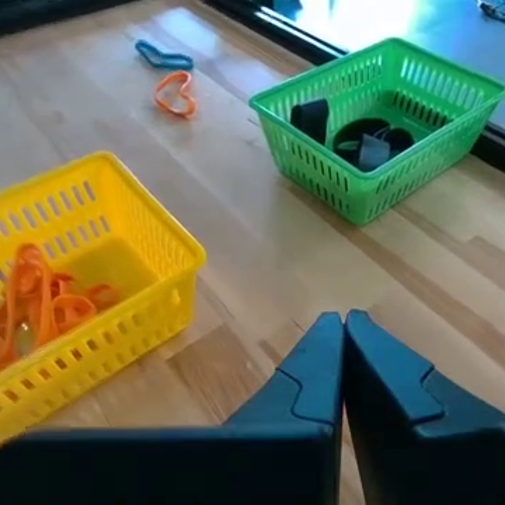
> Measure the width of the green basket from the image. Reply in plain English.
About 16.1 cm across.
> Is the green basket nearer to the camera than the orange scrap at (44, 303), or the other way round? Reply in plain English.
The orange scrap, I think.
